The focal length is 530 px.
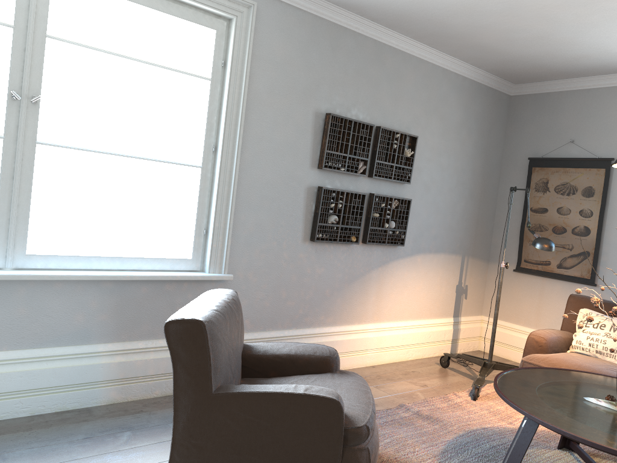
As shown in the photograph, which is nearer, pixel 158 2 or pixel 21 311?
pixel 21 311

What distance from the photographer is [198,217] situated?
3.46 metres

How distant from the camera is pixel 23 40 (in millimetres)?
2731

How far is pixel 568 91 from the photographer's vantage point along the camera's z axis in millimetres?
5047

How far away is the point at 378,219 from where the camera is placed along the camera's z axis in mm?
4368

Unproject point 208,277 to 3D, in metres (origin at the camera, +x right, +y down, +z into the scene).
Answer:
(-0.64, 0.32, 3.43)

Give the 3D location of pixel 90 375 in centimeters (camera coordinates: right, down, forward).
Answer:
(-125, 84, 305)

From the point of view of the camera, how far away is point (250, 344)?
9.49 ft

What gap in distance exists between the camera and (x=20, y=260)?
9.29ft

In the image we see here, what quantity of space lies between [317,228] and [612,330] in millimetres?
2255

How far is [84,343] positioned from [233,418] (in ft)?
4.40

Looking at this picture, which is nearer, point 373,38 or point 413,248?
point 373,38

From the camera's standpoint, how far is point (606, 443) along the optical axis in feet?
7.02

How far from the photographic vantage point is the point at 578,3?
334 cm

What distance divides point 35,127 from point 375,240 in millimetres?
2616

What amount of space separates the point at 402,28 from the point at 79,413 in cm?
347

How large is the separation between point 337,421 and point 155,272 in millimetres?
1622

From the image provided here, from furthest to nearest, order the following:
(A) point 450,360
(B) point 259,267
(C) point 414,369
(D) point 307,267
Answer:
(A) point 450,360, (C) point 414,369, (D) point 307,267, (B) point 259,267

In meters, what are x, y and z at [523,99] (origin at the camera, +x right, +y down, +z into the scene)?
(2.17, -1.30, 5.40)

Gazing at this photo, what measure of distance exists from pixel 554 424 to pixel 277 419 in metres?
1.19

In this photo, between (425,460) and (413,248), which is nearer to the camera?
(425,460)

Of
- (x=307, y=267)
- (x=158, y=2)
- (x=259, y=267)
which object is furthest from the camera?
(x=307, y=267)

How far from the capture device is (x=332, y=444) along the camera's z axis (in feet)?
6.99
